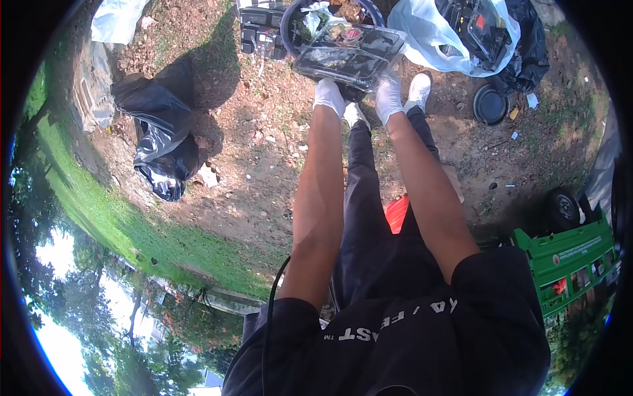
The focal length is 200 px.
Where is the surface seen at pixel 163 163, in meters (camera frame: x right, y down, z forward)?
(-1.111, -0.284, 1.107)

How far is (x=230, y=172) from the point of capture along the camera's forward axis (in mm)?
1691

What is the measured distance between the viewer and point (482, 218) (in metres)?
1.473

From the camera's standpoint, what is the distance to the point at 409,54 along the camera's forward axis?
0.723 meters

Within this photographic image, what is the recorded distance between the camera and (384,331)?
0.206m

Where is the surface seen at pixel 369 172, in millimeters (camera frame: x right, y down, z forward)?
(186, -113, 732)

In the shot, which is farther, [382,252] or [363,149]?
[363,149]

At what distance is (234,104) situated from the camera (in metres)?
1.153

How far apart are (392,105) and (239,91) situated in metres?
1.075

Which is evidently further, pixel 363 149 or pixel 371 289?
pixel 363 149

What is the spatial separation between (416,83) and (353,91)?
68.5 centimetres

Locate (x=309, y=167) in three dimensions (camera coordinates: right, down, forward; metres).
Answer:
(-0.017, -0.063, 0.351)

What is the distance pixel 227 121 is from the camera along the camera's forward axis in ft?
4.140

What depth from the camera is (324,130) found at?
1.171 ft

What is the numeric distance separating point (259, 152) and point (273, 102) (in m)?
0.453

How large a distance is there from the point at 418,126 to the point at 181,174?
1.523 meters

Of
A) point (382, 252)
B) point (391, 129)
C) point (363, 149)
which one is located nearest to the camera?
point (391, 129)

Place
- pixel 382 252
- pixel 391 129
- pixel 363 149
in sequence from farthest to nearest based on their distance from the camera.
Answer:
pixel 363 149 > pixel 382 252 > pixel 391 129

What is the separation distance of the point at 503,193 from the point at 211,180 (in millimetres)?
2748

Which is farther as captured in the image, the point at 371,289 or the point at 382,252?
the point at 382,252

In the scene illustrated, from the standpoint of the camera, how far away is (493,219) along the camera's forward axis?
1.446 m

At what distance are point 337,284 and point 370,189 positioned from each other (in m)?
0.343

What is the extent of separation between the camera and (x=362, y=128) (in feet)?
3.185
